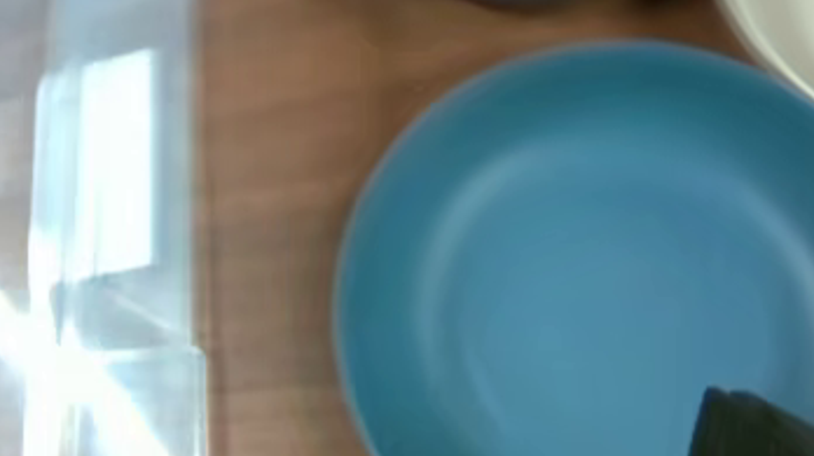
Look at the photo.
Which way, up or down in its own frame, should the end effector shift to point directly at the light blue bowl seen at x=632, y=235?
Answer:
down
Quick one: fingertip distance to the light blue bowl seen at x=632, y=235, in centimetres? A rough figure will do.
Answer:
25 cm
